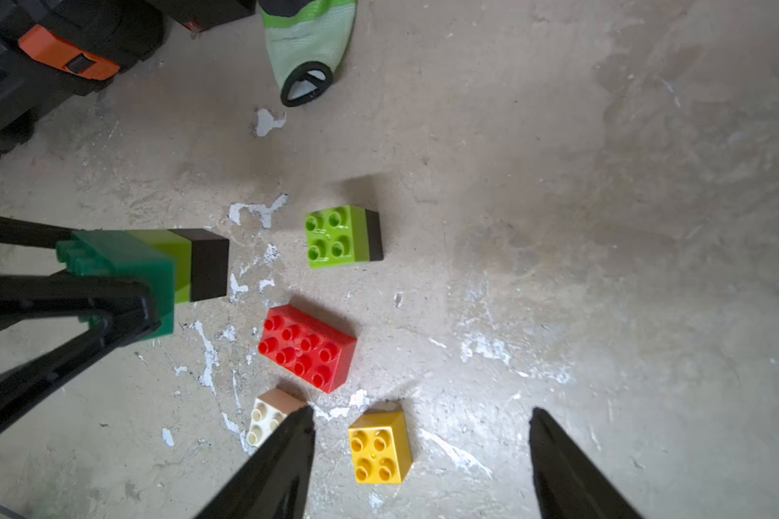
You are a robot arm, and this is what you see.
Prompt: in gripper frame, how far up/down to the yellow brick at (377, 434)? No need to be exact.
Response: Down 10 cm.

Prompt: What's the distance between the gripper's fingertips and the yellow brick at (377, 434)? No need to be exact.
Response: About 12 cm.

